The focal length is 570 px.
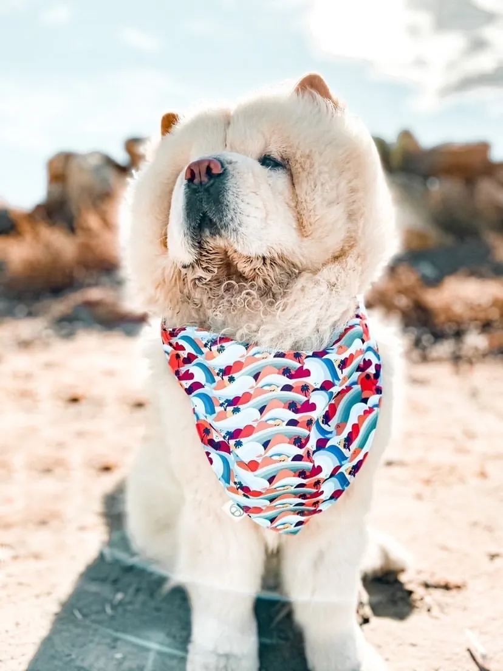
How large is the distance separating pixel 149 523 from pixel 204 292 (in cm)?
89

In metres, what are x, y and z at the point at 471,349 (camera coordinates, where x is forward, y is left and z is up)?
(5.37, -2.05, -0.13)

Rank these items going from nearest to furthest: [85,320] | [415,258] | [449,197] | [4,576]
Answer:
[4,576] < [85,320] < [415,258] < [449,197]

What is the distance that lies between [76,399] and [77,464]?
1.02 m

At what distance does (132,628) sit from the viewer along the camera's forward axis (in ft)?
6.22

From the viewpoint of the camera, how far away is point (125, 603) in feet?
6.63

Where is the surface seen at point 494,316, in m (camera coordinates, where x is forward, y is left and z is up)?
(5.90, -2.50, 0.20)

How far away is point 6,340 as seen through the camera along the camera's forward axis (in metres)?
5.63

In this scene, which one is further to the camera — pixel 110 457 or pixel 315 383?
pixel 110 457

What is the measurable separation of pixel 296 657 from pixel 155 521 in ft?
2.10

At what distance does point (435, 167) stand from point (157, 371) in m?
13.9

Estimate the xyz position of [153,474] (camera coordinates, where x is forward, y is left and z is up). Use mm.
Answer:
(1993, 341, -484)

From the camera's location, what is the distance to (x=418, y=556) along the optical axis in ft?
7.72

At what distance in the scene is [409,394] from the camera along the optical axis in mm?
4465

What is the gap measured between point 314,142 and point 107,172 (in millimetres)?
12359

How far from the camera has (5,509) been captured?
8.48 feet

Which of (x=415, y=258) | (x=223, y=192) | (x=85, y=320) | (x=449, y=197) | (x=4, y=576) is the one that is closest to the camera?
(x=223, y=192)

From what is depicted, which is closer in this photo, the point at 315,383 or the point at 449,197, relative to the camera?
the point at 315,383

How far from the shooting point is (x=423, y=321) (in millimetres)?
5992

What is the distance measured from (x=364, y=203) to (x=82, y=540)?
1.78 m

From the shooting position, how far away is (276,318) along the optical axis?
5.41 ft

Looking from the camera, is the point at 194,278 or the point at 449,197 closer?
the point at 194,278

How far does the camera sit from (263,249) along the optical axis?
5.07ft
